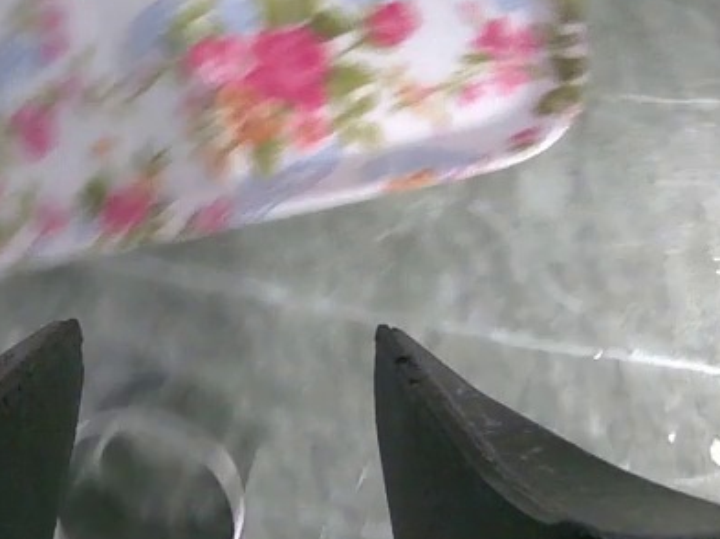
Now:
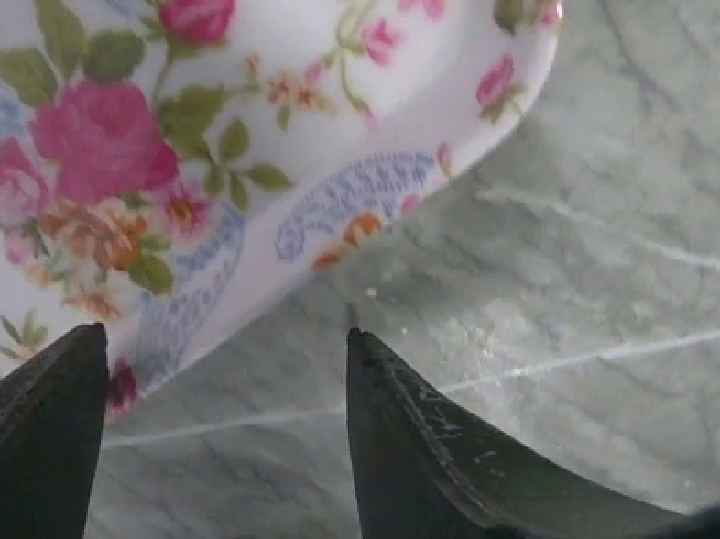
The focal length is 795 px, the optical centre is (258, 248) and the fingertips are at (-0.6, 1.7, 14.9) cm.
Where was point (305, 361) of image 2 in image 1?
[313, 266]
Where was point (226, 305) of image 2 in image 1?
[304, 196]
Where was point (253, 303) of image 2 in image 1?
[330, 199]
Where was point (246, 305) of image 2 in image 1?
[324, 199]
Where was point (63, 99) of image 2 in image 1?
[285, 34]
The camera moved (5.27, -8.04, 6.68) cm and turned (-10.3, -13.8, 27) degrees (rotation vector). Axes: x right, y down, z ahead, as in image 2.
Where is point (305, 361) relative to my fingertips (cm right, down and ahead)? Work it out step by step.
Same point in image 1: (313, 266)
Lens distortion: small
With the camera's turn undone = (313, 266) rotated by (10.3, 13.8, -27) degrees = (476, 49)
Shift in y = 49 - 361 = -312 px
Pixels from centre = 49 - 248 = -199 px
Depth = (focal length * move down - pixels from centre * move ahead) / shift = (795 * (-8.04) - (-199) * 6.68) / (-312) = (-6391.8 - (-1329.32)) / (-312) = -5062.48 / (-312) = 16.2 cm
Right of the camera = (x - centre x) * depth / focal length = (305 - 258) * 16.2 / 795 = 1.0 cm
Down from the camera = (y - centre y) * depth / focal length = (361 - 248) * 16.2 / 795 = 2.3 cm
From the fingertips = (right, down, depth) - fingertips = (1.0, 2.3, 16.2) - (-0.6, 1.7, 14.9) = (1.6, 0.6, 1.3) cm
Between the fingers? maybe
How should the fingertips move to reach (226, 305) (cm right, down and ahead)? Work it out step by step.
Same point in image 1: (304, 196)
Lens distortion: small
With the camera's turn undone = (304, 196) rotated by (10.3, 13.8, -27) degrees = (434, -14)
Shift in y = -14 - 305 = -319 px
Pixels from centre = -14 - 248 = -262 px
Depth = (focal length * move down - pixels from centre * move ahead) / shift = (795 * (-8.04) - (-262) * 6.68) / (-319) = (-6391.8 - (-1750.16)) / (-319) = -4641.64 / (-319) = 14.6 cm
Right of the camera = (x - centre x) * depth / focal length = (226 - 258) * 14.6 / 795 = -0.6 cm
Down from the camera = (y - centre y) * depth / focal length = (305 - 248) * 14.6 / 795 = 1.0 cm
From the fingertips = (right, down, depth) - fingertips = (-0.6, 1.0, 14.6) - (-0.6, 1.7, 14.9) = (0.0, -0.7, -0.3) cm
Between the fingers? yes
